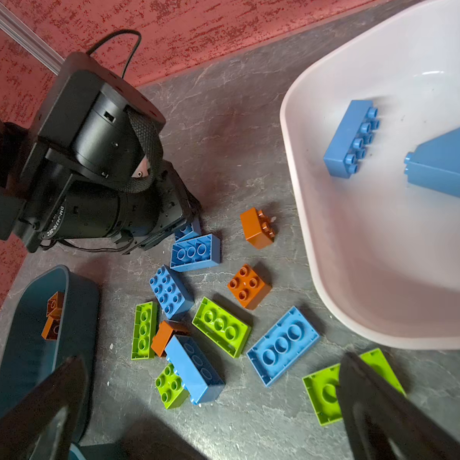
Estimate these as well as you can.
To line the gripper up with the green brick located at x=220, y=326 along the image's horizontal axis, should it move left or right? Right.
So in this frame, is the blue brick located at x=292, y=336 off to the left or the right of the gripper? Right.
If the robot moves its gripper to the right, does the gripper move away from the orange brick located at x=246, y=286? No.
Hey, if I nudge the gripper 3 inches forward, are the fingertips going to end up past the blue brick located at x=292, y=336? No.
